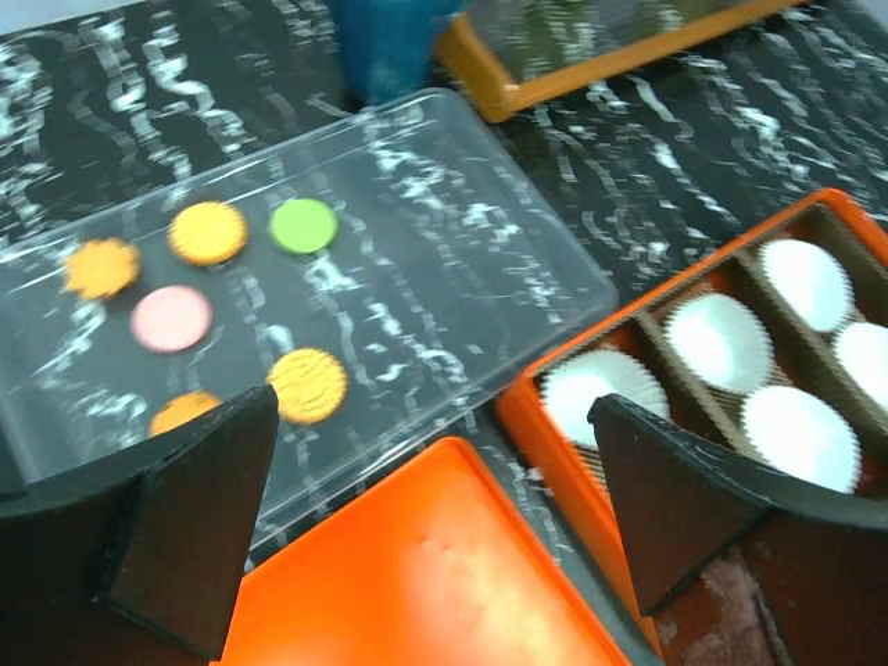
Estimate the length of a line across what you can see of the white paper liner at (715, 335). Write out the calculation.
True size ≈ 7.7 cm
Endpoints: (684, 304), (763, 383)
Apparent size = √((763 − 684)² + (383 − 304)²) = 112 px
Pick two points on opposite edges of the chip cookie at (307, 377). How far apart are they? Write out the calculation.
True size ≈ 4.8 cm
Endpoints: (297, 349), (322, 419)
Apparent size = √((322 − 297)² + (419 − 349)²) = 74 px
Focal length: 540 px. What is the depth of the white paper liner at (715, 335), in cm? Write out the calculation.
Depth = focal length × true size / apparent size = 540 × 7.7 / 112 = 37.1 cm
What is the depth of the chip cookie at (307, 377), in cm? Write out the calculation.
Depth = focal length × true size / apparent size = 540 × 4.8 / 74 = 35.0 cm
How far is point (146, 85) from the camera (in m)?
0.428
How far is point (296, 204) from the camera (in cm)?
39.8
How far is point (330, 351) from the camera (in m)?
0.367
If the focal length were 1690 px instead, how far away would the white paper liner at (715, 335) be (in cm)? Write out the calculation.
Depth = focal length × true size / apparent size = 1690 × 7.7 / 112 = 116.2 cm
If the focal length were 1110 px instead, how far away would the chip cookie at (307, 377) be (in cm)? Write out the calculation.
Depth = focal length × true size / apparent size = 1110 × 4.8 / 74 = 72.0 cm
